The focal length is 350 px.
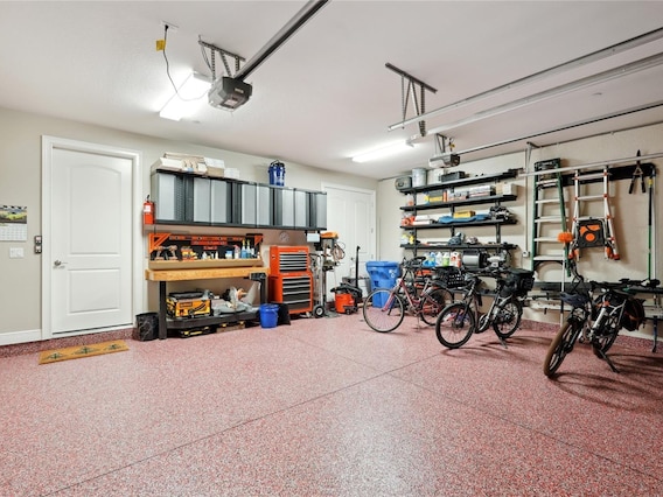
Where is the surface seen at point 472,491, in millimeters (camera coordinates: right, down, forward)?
(683, 1178, 1655)

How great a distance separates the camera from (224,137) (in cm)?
499

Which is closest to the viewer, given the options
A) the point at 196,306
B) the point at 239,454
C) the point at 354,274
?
the point at 239,454

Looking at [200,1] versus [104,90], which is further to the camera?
[104,90]

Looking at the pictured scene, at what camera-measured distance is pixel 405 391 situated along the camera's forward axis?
2.85m

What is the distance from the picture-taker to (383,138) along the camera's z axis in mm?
4926

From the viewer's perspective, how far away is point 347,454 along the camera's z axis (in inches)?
78.0

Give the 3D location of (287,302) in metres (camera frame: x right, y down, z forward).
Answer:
(-0.70, 0.88, 5.67)

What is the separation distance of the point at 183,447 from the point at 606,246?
5.15 meters

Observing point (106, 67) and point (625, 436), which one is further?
point (106, 67)

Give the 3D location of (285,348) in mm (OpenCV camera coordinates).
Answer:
(-540, 1187, 4163)

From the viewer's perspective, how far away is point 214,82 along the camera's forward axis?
2908 millimetres

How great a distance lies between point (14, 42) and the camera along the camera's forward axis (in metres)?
2.77

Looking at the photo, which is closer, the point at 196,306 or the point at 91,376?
the point at 91,376

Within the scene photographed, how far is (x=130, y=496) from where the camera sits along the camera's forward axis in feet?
5.55

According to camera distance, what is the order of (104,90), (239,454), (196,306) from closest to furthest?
(239,454) < (104,90) < (196,306)

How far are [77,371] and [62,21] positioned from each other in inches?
117

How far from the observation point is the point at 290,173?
6345mm

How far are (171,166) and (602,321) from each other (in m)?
5.29

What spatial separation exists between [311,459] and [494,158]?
5448mm

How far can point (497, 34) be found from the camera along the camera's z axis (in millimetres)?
2541

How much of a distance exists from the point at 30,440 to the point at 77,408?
0.42 m

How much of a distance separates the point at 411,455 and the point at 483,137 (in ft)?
14.0
